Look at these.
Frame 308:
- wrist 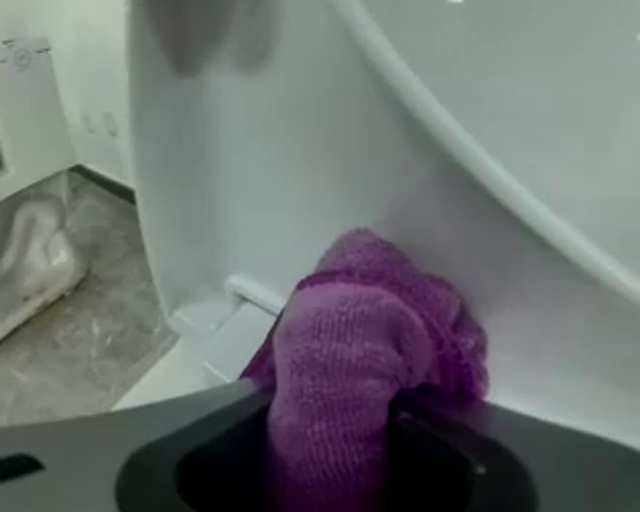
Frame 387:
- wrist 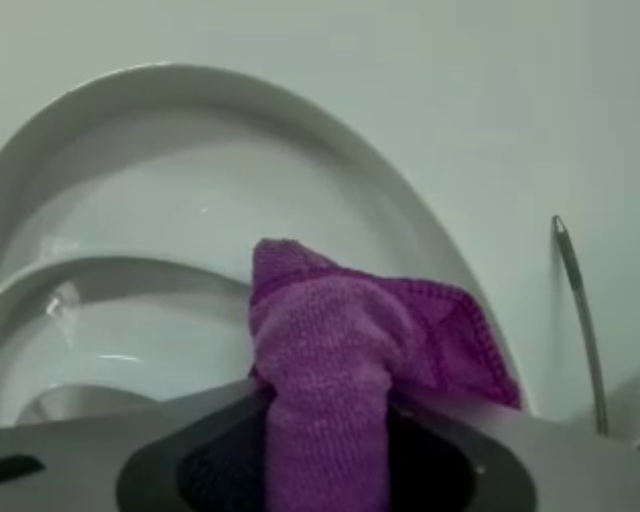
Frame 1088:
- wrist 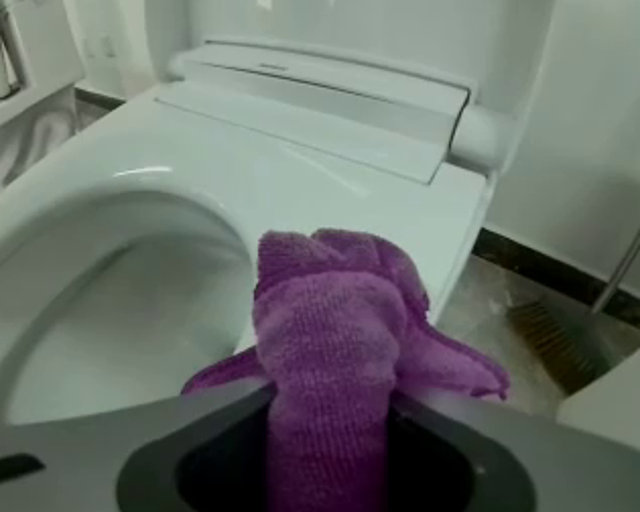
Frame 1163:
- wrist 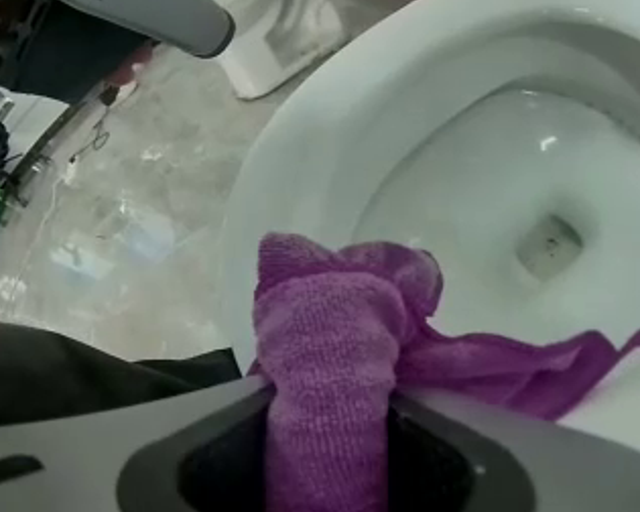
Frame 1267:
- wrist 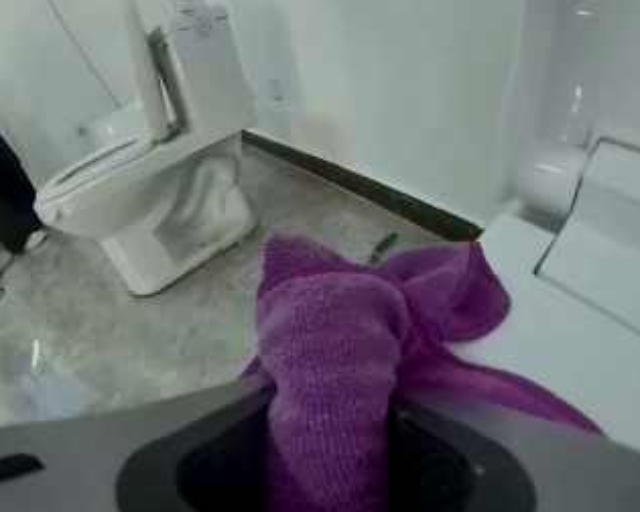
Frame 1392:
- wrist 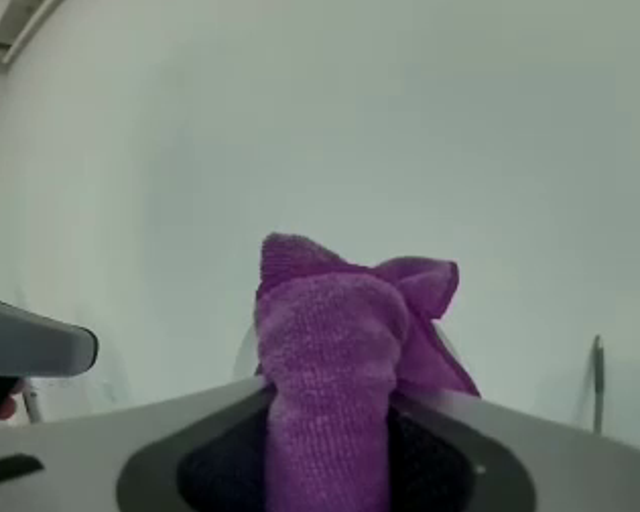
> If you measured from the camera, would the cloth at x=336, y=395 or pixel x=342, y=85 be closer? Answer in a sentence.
Of the two, the cloth at x=336, y=395 and pixel x=342, y=85, the one nearest the camera is the cloth at x=336, y=395.
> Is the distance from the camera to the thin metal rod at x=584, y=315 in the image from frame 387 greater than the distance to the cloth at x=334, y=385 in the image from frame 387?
yes
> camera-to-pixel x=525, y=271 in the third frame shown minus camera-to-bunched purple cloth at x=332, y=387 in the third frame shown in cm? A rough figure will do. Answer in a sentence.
From the camera, pixel x=525, y=271 in the third frame shown is more distant than the bunched purple cloth at x=332, y=387 in the third frame shown by 59 cm.
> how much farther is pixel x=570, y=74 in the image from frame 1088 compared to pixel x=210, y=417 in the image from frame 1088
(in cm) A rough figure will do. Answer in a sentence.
Subtracting the depth of pixel x=210, y=417 in the image from frame 1088 from that of pixel x=570, y=74 in the image from frame 1088 gives 28 cm.
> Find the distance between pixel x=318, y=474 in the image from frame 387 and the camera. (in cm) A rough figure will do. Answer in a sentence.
The estimated depth of pixel x=318, y=474 in the image from frame 387 from the camera is 8 cm.
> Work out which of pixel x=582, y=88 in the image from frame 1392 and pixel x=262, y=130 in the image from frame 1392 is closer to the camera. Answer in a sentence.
Looking at pixel x=582, y=88 in the image from frame 1392 and pixel x=262, y=130 in the image from frame 1392, what sits nearer the lens is pixel x=582, y=88 in the image from frame 1392.
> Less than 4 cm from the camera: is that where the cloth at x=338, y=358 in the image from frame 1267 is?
no
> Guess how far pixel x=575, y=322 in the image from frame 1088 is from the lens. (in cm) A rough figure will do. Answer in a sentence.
Relative to the camera, pixel x=575, y=322 in the image from frame 1088 sits at a depth of 48 cm.
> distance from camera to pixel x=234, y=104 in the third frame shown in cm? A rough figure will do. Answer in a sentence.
The camera is separated from pixel x=234, y=104 in the third frame shown by 27 cm.
